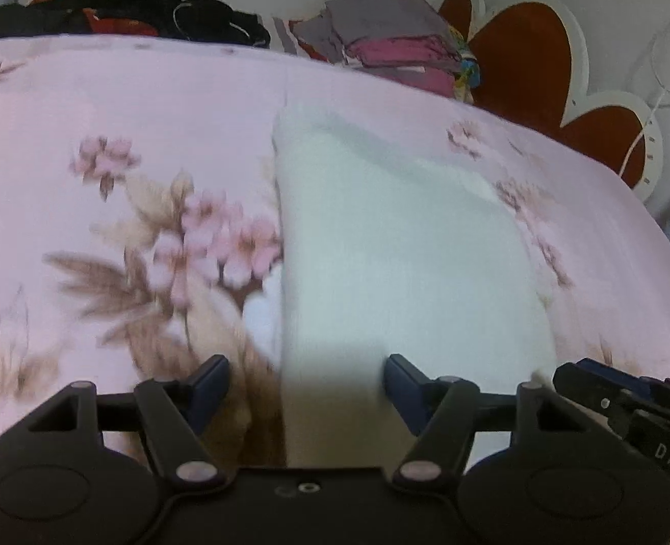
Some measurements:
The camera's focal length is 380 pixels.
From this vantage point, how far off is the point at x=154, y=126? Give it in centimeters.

Looks like 24.5 cm.

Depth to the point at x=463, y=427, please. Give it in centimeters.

Its depth is about 7.7 cm.

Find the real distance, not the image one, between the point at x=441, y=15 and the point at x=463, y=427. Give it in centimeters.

About 201.0 cm apart.

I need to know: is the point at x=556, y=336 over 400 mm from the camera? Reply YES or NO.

NO

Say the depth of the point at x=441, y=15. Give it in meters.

Around 1.505 m.

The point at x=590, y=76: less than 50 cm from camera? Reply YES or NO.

NO

